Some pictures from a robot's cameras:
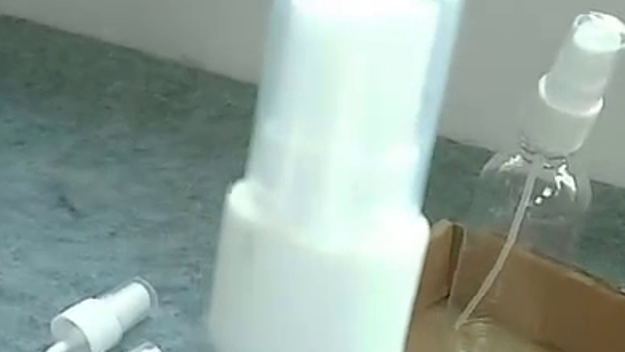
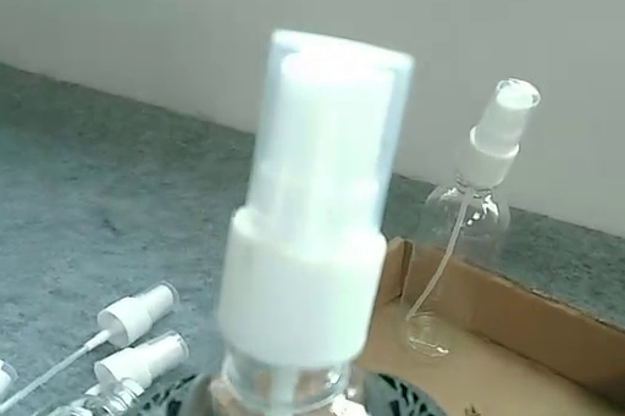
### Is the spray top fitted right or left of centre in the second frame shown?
right

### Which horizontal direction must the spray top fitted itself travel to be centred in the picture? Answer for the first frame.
left

